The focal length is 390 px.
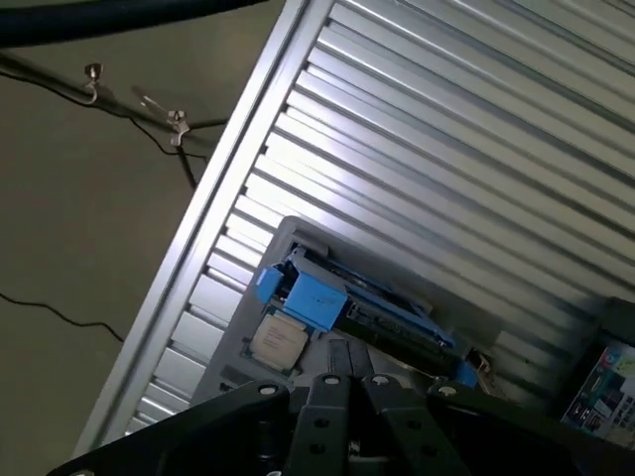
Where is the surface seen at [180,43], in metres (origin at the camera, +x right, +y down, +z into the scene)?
(-0.425, -0.618, 1.200)

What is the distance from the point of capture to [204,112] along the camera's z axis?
3.954 ft

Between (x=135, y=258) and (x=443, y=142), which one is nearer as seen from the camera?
(x=443, y=142)

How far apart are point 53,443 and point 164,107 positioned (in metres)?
1.195

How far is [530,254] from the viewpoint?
34.2 cm

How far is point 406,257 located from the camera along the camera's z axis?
346 mm

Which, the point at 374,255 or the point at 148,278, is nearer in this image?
the point at 374,255

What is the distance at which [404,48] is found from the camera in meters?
0.331

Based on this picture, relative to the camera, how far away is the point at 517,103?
0.331 m

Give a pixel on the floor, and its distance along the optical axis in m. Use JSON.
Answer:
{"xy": [89, 249], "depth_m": 1.241}

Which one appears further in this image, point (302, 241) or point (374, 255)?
point (374, 255)

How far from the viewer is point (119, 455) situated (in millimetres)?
75

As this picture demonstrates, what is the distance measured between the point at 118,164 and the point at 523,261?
1214 mm

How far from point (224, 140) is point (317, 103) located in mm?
88

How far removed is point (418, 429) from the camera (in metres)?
0.082

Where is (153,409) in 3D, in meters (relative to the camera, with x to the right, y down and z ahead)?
(-0.156, 0.159, 0.370)

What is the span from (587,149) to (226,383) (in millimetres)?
368

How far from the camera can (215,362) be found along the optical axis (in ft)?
1.163
